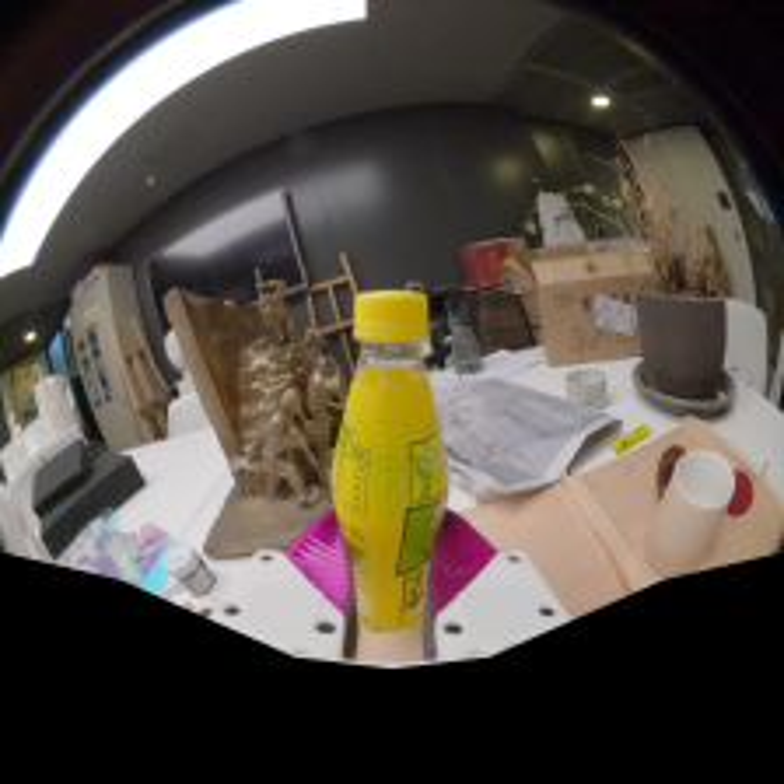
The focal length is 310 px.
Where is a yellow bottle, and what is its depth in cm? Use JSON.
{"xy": [390, 484], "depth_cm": 10.5}
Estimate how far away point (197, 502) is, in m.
0.524
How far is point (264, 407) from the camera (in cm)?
48.1
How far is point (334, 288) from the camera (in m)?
2.243
